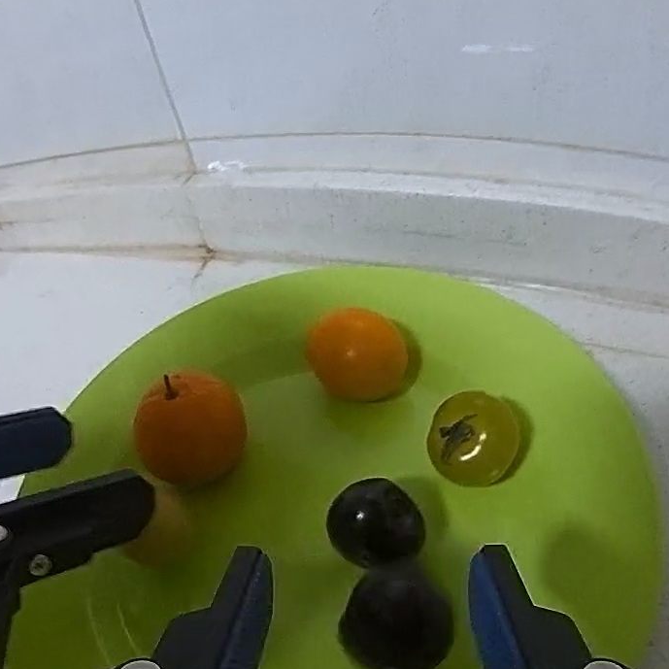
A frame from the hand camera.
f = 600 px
### From the camera, how far is the dark purple fruit at (374,523) in cm?
16.2 cm

### Range to the orange at (358,352) in cm?
20.1 cm

### Determine the physical width of the orange at (358,352). Answer in cm.
3.6 cm

